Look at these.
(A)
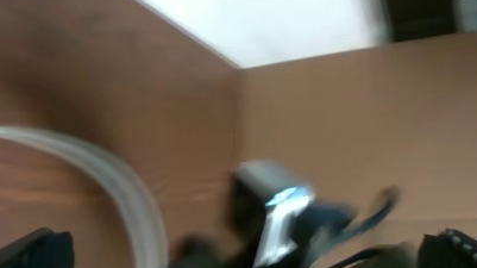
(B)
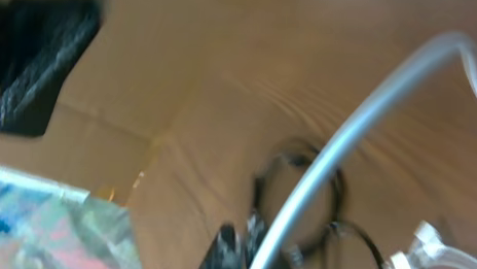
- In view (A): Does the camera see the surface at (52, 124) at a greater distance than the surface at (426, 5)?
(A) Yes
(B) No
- (B)
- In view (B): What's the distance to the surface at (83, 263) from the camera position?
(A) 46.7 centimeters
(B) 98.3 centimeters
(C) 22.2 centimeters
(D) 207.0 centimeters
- (B)
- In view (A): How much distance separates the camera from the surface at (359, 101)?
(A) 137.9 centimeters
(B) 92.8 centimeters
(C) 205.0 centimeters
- (B)
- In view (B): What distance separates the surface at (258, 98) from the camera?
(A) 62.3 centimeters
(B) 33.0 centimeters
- (A)
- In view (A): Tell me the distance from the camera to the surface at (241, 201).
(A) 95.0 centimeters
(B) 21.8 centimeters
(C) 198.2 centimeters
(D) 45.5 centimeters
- (B)
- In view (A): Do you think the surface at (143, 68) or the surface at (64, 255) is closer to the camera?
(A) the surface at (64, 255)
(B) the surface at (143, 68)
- (A)
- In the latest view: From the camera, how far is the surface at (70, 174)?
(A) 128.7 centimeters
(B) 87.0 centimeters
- (B)
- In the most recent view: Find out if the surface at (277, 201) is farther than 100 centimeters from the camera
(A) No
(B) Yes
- (A)
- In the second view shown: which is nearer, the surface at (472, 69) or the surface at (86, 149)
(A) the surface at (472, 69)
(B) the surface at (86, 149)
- (A)
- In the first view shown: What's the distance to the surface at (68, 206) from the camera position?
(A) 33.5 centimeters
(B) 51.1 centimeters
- (B)
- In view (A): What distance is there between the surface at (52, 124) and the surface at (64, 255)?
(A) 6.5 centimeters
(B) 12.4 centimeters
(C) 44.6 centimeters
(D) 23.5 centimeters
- (C)
